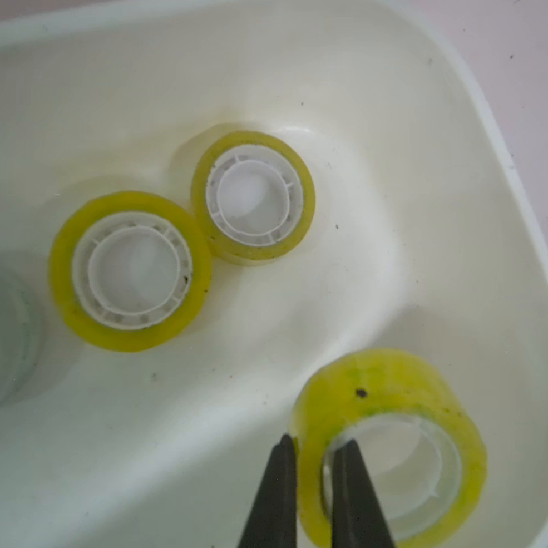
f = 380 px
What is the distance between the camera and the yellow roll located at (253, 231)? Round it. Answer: 15 centimeters
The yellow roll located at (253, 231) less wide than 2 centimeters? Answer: no
